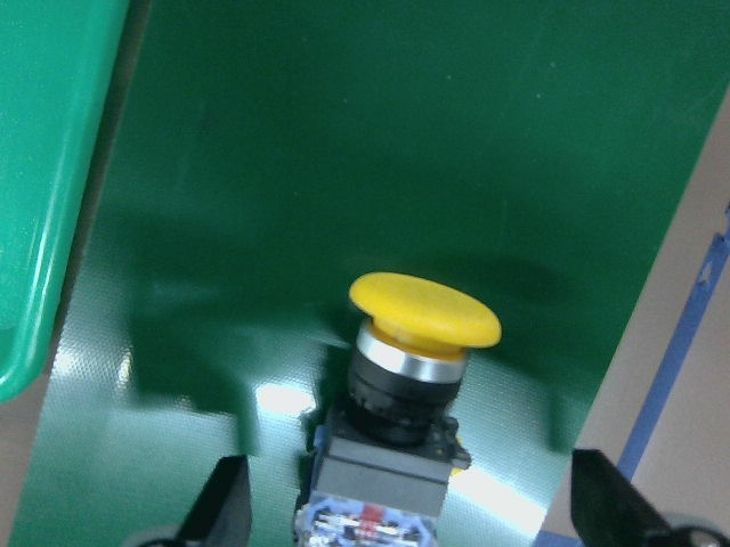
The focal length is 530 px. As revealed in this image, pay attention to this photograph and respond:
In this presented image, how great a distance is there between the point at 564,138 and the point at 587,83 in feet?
0.050

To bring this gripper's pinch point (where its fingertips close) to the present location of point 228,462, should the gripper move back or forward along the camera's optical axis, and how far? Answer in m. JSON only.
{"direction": "back", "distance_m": 0.021}

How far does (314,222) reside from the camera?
0.143 m

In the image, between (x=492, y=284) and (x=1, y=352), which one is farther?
(x=1, y=352)

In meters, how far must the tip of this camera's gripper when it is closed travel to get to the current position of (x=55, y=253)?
0.138

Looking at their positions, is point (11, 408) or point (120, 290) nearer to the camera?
point (120, 290)

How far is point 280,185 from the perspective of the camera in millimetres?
140

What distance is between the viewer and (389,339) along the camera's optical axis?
0.123 metres

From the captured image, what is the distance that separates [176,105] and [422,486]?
112mm

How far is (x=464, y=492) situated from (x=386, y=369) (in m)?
0.061

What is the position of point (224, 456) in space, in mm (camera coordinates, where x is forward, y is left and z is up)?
(143, 38, -49)

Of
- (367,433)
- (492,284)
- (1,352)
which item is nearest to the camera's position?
(367,433)

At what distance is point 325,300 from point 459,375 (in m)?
0.043

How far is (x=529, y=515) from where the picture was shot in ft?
0.523

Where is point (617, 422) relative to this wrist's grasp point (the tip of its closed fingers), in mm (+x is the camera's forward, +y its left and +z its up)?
(80, -102, -10)

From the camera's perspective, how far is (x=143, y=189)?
13.8cm

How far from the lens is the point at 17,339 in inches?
7.45

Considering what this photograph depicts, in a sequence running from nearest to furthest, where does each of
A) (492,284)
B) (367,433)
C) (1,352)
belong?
1. (367,433)
2. (492,284)
3. (1,352)

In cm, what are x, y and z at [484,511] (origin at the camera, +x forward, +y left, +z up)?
(15.8, -3.5, -7.1)

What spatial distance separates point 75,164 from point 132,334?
70 mm

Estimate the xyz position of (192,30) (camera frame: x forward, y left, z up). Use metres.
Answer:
(0.132, 0.044, 0.061)

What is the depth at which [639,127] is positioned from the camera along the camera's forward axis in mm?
142

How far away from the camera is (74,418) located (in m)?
0.147

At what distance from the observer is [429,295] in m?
0.126

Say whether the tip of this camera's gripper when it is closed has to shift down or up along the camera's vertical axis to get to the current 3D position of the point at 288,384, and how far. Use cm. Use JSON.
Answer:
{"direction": "up", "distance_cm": 2.6}
